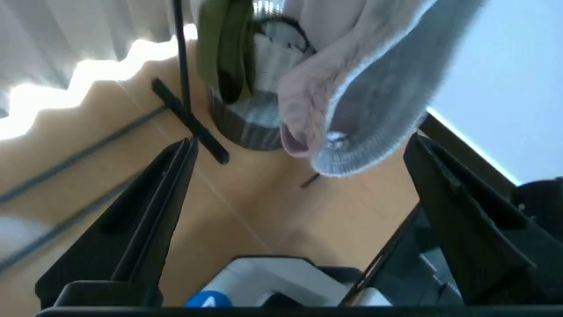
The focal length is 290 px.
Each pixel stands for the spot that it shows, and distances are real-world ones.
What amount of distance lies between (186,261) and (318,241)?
1.301ft

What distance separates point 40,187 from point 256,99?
0.637 m

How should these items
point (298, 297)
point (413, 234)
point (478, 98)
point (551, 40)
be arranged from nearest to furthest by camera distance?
point (413, 234)
point (298, 297)
point (551, 40)
point (478, 98)

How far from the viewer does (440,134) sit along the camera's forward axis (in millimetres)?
1176

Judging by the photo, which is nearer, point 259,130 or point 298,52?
point 298,52

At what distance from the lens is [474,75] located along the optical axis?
0.950 meters

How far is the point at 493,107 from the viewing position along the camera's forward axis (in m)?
0.999

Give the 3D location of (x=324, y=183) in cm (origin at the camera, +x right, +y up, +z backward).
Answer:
(16.3, -9.1, -98.3)

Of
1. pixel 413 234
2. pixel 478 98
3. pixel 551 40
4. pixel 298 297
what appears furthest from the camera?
pixel 478 98

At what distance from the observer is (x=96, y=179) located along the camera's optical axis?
0.815 meters

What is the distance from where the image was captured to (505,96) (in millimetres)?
946

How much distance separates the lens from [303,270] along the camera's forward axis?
59.9cm

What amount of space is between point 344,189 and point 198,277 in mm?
542

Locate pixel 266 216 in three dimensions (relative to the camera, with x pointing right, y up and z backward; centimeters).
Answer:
(-3.3, -18.3, -88.3)

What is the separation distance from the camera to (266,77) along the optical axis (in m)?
0.646

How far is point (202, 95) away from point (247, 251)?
1.778 feet

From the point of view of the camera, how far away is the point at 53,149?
82.4 cm

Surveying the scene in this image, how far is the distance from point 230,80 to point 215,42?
9.4 cm

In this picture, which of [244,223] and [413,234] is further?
[244,223]

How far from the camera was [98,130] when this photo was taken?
877 mm

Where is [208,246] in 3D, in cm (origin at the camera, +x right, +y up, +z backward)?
(-19.2, -25.5, -80.6)

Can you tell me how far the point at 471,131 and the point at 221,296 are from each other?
1110 mm
